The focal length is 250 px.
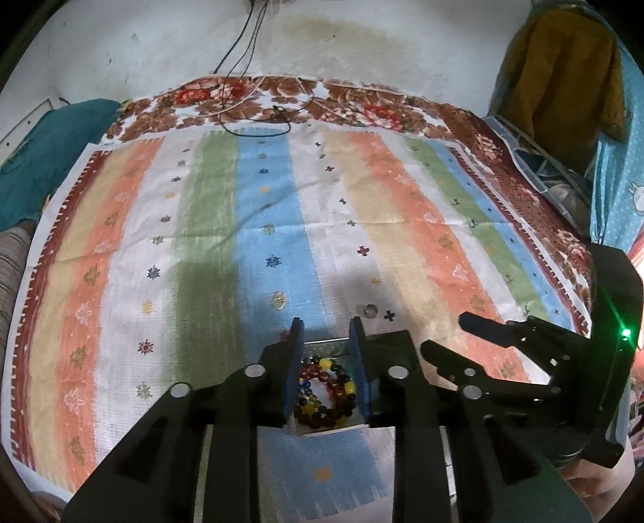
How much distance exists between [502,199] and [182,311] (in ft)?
3.005

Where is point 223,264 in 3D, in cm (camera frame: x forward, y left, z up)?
(33.6, 14.7, 0.1)

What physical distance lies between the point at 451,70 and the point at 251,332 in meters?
1.280

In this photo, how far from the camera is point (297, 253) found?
0.370m

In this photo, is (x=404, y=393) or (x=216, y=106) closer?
(x=404, y=393)

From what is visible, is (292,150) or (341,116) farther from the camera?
(341,116)

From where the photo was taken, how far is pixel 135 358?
223 mm

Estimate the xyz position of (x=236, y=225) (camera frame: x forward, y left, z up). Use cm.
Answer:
(38.1, 14.6, 6.4)

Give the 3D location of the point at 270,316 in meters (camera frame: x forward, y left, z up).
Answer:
(0.307, 0.072, -0.065)

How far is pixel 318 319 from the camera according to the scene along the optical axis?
317mm

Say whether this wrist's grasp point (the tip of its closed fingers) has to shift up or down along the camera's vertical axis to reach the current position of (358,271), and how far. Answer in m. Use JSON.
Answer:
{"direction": "up", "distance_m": 0.026}

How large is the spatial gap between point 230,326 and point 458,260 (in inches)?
16.18

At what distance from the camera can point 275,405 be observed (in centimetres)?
6.8

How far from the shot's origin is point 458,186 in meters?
0.616

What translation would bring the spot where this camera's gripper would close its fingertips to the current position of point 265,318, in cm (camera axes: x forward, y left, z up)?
(17.2, 7.7, -3.3)

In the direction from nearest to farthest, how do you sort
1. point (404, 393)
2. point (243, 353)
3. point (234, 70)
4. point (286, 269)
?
point (404, 393), point (243, 353), point (286, 269), point (234, 70)

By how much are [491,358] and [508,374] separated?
0.169 ft

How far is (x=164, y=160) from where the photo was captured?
449 millimetres

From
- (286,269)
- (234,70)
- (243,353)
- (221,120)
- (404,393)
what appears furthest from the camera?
(234,70)

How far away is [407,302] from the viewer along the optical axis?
0.352 metres

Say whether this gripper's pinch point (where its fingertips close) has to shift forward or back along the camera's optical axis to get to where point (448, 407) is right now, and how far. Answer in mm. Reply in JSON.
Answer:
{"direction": "back", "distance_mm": 68}

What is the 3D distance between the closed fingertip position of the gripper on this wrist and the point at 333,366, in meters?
0.166

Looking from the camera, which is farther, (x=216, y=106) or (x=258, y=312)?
(x=216, y=106)

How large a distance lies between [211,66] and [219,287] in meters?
0.849

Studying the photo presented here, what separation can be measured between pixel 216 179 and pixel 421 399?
1.633 feet

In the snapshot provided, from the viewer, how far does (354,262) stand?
37.8cm

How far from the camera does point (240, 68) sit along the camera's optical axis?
65.2 centimetres
